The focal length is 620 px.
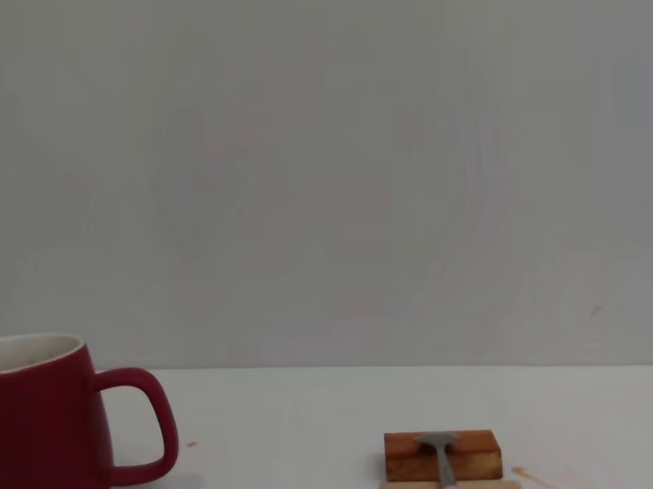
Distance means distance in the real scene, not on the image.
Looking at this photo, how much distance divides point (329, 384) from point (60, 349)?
0.744 feet

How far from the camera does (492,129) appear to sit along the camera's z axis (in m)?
0.48

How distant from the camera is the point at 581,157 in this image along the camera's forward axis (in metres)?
0.48

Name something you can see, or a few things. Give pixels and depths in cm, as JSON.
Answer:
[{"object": "cup", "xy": [56, 420], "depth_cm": 29.3}, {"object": "orange-brown block", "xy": [473, 461], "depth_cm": 33.4}]

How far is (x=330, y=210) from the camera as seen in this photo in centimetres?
51.6

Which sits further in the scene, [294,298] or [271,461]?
[294,298]

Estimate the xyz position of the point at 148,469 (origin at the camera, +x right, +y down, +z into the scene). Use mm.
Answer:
(-92, 116, 327)

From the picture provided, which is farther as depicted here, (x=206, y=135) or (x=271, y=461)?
(x=206, y=135)

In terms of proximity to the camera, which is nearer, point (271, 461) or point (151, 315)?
point (271, 461)

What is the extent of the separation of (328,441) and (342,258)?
171 millimetres

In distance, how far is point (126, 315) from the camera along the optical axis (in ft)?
1.87

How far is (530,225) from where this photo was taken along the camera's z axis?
496 mm

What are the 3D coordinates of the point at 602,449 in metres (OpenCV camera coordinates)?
(0.160, 0.119, 0.365)

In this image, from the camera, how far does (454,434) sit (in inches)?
13.94

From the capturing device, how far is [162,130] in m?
0.53

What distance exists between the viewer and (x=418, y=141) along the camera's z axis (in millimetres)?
494

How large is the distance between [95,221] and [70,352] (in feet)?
0.89

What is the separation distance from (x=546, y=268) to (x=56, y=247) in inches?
16.72
